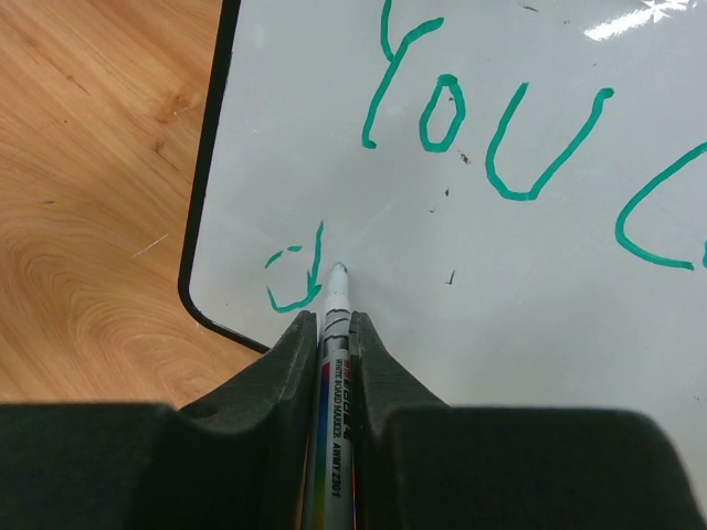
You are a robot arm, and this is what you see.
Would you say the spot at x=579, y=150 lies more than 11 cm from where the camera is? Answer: yep
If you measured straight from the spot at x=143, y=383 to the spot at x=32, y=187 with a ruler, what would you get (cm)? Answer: 13.2 cm
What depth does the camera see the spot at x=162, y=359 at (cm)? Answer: 24.5 cm
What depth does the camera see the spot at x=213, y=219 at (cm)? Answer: 19.8 cm
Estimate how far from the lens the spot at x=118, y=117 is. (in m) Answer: 0.292 m
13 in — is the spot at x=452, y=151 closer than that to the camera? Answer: yep
